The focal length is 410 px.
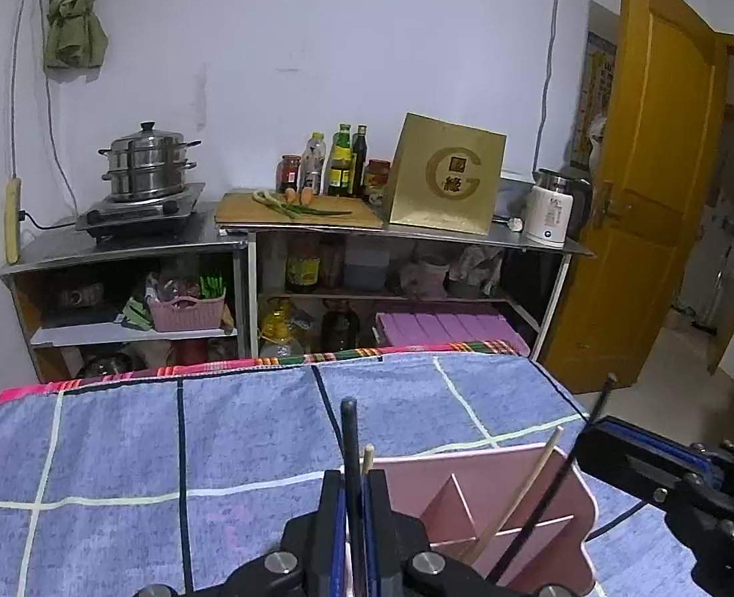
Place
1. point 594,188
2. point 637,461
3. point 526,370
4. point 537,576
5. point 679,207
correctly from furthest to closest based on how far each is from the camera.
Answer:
point 679,207 > point 594,188 > point 526,370 > point 537,576 > point 637,461

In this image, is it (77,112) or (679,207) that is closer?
(77,112)

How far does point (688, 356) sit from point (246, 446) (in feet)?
10.676

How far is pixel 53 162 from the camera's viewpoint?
104.0cm

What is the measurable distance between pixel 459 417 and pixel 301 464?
197mm

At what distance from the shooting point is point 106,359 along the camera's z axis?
3.809 ft

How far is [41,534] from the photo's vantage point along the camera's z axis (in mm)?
228

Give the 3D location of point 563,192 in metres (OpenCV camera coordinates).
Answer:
(0.616, -0.360, 1.170)

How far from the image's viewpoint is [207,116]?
124.7 cm

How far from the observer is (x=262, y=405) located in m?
0.425

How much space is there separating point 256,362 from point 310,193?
0.805m

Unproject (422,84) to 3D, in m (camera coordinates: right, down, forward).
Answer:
(0.203, -0.803, 1.364)

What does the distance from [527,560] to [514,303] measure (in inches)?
57.21

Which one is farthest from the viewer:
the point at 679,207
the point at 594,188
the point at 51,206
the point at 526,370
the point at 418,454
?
the point at 679,207

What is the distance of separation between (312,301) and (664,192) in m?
1.530

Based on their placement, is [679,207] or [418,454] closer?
[418,454]

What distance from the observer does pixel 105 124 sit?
1140mm

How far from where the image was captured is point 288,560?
2.84 inches

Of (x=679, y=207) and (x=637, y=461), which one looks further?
(x=679, y=207)

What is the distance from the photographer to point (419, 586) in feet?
0.214

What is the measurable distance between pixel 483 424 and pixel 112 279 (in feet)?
3.687

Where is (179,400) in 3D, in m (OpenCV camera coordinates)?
(-0.208, 0.106, 0.409)

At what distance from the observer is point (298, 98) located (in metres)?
1.298
